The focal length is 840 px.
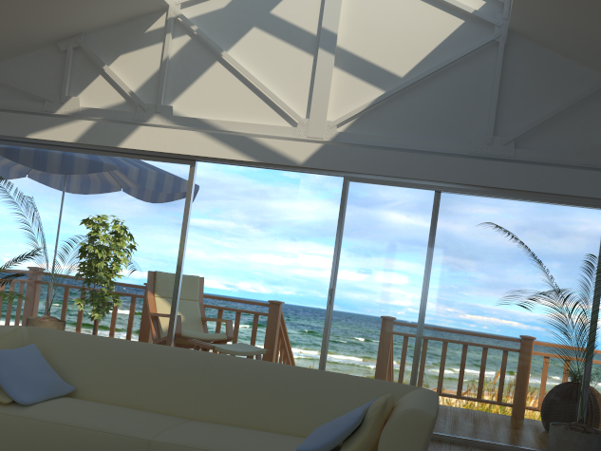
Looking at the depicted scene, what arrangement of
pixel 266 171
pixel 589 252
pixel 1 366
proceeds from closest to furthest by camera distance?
1. pixel 1 366
2. pixel 589 252
3. pixel 266 171

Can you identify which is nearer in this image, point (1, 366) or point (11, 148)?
point (1, 366)

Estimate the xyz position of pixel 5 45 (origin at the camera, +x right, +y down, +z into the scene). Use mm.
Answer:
(-2505, -1527, 7191)

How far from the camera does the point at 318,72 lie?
22.6 ft

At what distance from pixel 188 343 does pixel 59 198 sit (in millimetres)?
1933

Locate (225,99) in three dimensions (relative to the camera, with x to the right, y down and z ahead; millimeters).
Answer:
(-628, -1053, 7086)

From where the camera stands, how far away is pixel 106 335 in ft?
23.4

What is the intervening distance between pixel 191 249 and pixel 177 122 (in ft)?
21.1

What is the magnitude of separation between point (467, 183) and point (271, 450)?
347 centimetres

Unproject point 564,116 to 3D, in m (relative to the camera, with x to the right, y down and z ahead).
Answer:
(2.03, -0.84, 6.55)

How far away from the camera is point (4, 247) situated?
291 inches

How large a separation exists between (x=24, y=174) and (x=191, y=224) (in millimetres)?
6025

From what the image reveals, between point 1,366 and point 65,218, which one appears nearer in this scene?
point 1,366

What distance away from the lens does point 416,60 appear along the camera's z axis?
6804 mm

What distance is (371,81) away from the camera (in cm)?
686

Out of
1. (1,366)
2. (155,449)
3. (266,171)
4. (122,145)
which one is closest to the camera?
(155,449)

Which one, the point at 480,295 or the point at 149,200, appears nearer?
the point at 480,295

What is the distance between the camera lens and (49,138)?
23.8 ft

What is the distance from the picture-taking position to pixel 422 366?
657 cm

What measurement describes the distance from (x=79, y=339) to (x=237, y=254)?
884 centimetres

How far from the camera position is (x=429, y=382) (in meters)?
6.55

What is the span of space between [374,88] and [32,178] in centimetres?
307

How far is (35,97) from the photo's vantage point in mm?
7423
